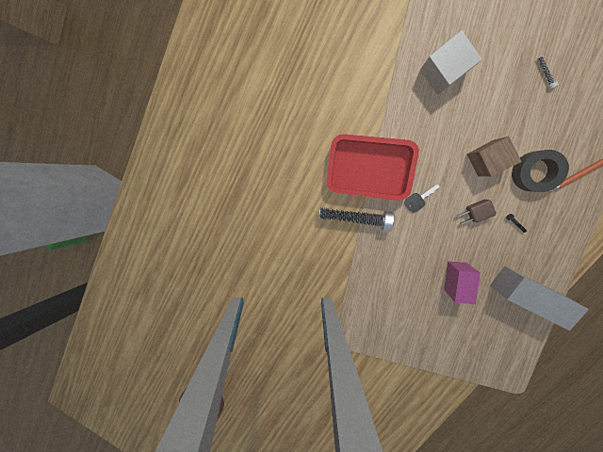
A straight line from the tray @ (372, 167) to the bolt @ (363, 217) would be 7.8 centimetres long.
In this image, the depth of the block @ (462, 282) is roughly 35.8 centimetres.
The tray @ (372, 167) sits 38.6 centimetres from the camera.
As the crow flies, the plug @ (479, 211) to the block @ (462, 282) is 10.3 centimetres.
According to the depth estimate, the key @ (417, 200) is 38.3 centimetres from the camera.
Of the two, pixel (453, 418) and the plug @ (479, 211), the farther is pixel (453, 418).
